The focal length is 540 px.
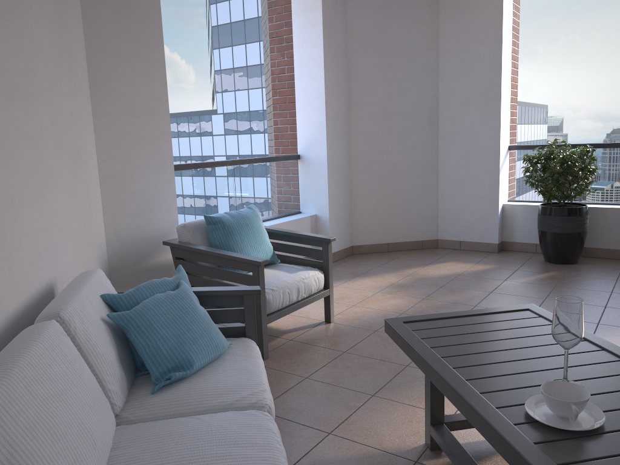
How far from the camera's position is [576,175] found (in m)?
4.98

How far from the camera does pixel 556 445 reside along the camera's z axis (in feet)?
4.46

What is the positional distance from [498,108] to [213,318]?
410 centimetres

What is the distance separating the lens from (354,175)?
568 cm

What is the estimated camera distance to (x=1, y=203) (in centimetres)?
170

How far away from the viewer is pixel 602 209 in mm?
5144

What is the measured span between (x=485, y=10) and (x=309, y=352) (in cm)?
399

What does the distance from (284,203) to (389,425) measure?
3.24 meters

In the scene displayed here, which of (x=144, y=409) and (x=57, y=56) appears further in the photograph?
(x=57, y=56)

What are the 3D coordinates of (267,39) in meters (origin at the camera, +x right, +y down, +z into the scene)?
(-0.43, -1.99, 5.53)

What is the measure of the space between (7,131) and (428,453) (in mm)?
1957

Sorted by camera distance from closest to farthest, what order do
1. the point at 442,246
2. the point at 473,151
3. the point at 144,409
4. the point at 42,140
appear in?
1. the point at 144,409
2. the point at 42,140
3. the point at 473,151
4. the point at 442,246

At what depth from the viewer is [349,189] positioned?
5678 millimetres

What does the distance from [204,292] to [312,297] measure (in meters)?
1.22

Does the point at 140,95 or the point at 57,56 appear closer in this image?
the point at 57,56

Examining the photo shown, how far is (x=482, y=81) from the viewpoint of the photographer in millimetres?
5436

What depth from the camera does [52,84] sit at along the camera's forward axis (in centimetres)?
238

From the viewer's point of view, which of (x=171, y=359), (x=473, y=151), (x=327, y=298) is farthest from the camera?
(x=473, y=151)

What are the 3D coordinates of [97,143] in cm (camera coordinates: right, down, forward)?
(-126, -53, 320)

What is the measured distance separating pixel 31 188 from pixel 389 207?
4.26 m

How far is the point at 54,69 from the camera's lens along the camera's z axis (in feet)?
7.93

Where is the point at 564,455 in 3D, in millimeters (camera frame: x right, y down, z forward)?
(624, 547, 1315)

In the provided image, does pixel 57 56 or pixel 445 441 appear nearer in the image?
pixel 445 441
